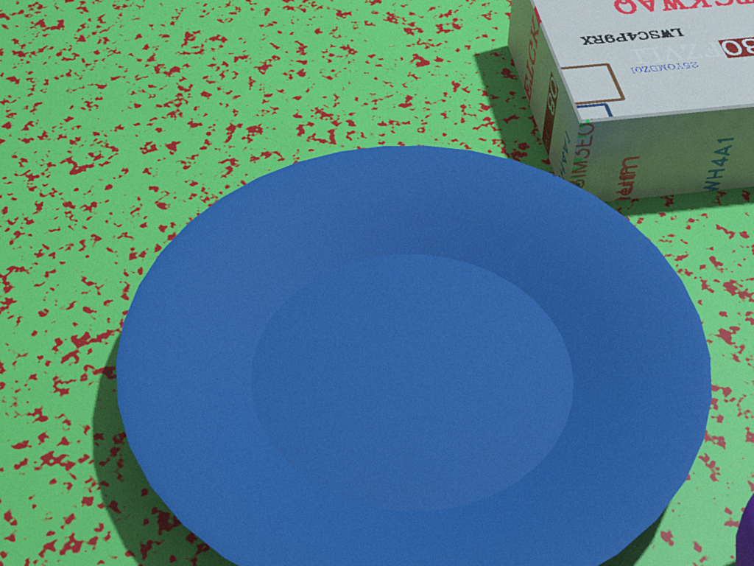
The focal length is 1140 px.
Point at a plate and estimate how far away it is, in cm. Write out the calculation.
Position in the image: (413, 368)
Endpoints: (117, 355), (710, 355)
Size in the image = 710 - 117 = 593 px
Actual size ~ 17.4 cm
Depth = focal length * actual size / size in the image = 1140 * 17.4 / 593 = 33.5 cm
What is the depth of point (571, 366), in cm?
35.1
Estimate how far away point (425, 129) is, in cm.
43.3
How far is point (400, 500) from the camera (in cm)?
31.9
